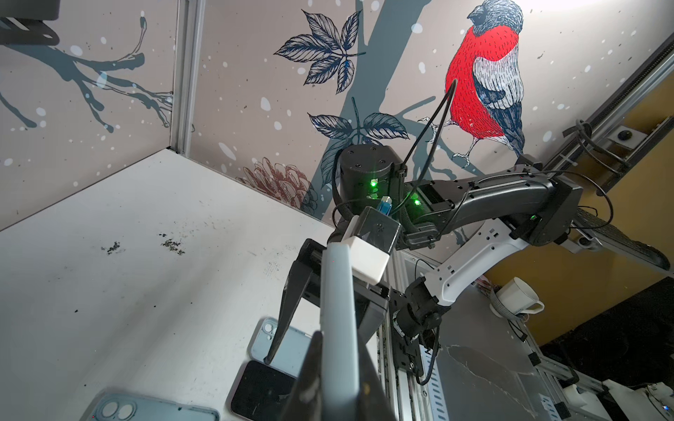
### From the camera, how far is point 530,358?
72 centimetres

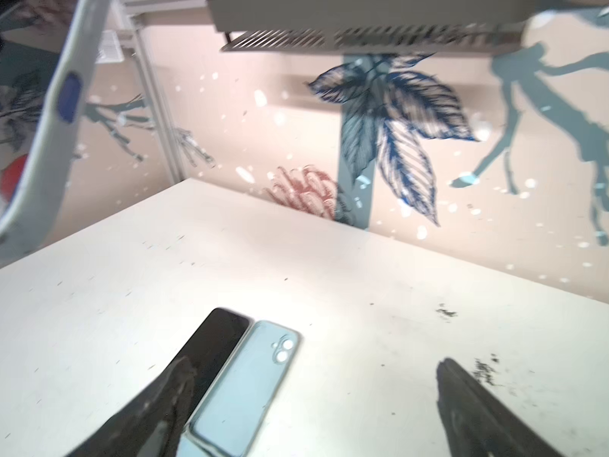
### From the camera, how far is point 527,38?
33 centimetres

